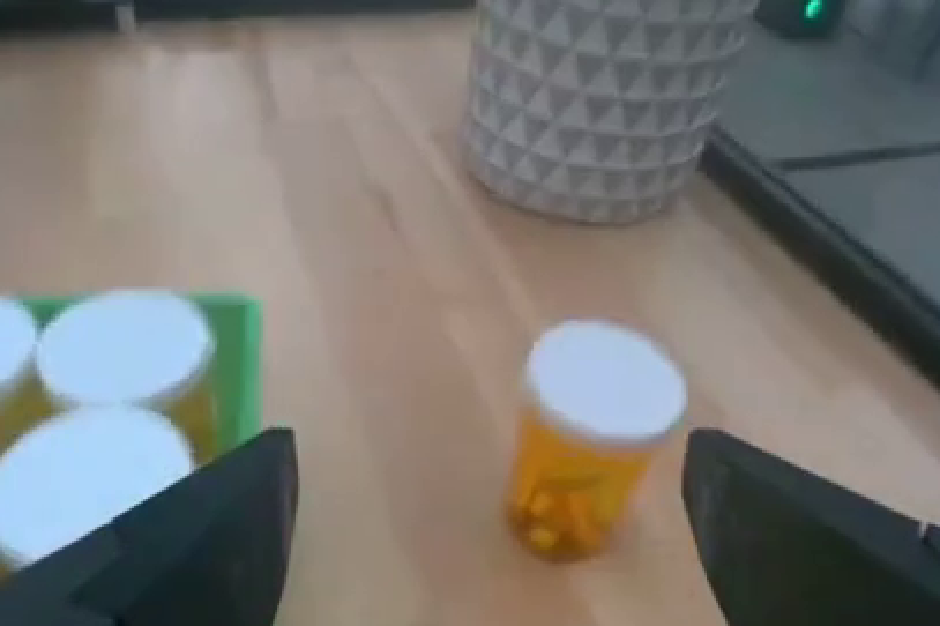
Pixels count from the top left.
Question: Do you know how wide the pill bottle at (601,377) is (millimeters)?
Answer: Around 39 mm, I'd say.

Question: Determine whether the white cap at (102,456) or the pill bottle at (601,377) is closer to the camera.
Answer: The white cap is nearer.

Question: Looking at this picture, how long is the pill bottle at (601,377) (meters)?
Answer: Roughly 0.077 m at its longest.

